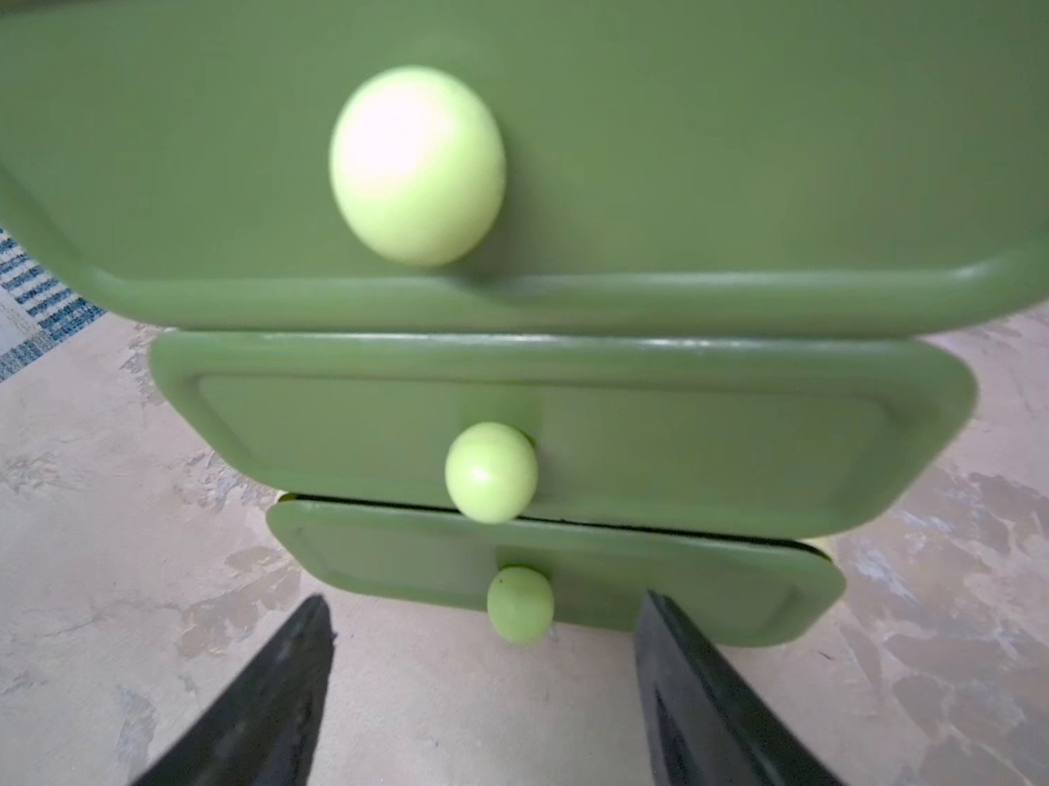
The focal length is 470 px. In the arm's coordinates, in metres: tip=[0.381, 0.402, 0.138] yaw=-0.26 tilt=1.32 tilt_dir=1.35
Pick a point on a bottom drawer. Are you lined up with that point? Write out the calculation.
Bottom drawer: at (405, 558)
Where the gripper would land if it went straight down: (529, 773)
Offset right in the picture ≈ -0.042 m
Offset up in the picture ≈ 0.052 m
Picture right, in the arm's axes = (cos(yaw), sin(yaw)) = (cos(-0.26), sin(-0.26)) = (0.966, -0.257)
Picture up, in the arm's axes = (-sin(yaw), cos(yaw)) = (0.257, 0.966)
Move = offset right × picture right + offset up × picture up = -0.042 × (0.966, -0.257) + 0.052 × (0.257, 0.966) = (-0.027, 0.061) m
Goal = tip + move = (0.381, 0.402) + (-0.027, 0.061) = (0.354, 0.463) m
Distance to move = √((-0.027)² + 0.061²) = 0.067 m
Lined up (within 0.02 m)? 0.067 ≥ 0.02, so no
